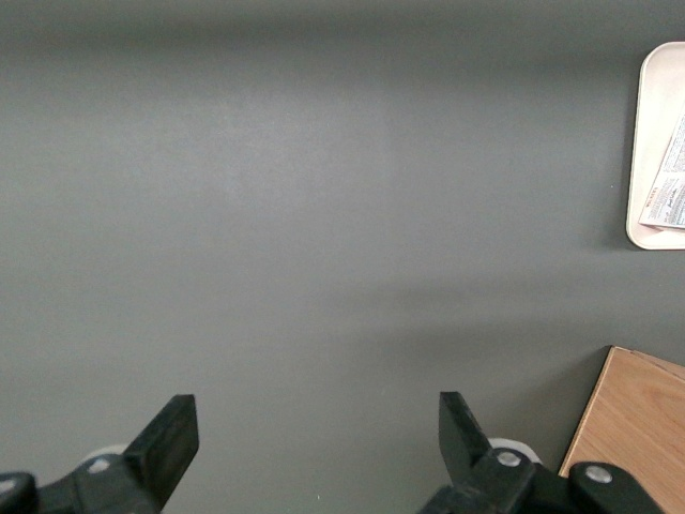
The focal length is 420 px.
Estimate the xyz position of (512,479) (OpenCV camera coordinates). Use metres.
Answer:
(0.036, 0.047, 0.089)

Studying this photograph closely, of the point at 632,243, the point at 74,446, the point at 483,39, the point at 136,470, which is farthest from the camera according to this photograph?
the point at 74,446

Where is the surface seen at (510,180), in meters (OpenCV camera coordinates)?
(0.221, -0.110, 0.556)

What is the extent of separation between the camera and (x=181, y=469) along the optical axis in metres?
0.126

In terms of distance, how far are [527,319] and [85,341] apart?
63.4 cm

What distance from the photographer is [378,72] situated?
1.748 ft

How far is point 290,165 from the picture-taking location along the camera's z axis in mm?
554

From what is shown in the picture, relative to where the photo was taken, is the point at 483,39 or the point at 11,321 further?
the point at 11,321

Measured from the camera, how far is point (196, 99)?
21.24 inches

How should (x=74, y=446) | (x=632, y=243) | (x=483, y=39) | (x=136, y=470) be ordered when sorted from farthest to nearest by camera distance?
(x=74, y=446)
(x=632, y=243)
(x=483, y=39)
(x=136, y=470)

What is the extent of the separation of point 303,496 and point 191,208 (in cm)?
46.5

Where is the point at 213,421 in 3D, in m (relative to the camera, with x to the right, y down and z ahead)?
(-0.198, 0.238, 0.620)

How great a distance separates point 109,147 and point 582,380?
29.04 inches

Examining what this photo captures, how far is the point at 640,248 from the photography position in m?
0.569

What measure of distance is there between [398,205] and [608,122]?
0.295 m

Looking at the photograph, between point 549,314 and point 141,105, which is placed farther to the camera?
point 549,314

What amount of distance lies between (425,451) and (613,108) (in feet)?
1.799

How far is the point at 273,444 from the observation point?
62.4cm

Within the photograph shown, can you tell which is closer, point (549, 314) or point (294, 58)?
point (294, 58)

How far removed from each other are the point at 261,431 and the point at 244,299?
0.670 feet

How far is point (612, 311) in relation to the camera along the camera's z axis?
0.584 m

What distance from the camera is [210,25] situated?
525mm

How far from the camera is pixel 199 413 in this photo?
24.65 inches
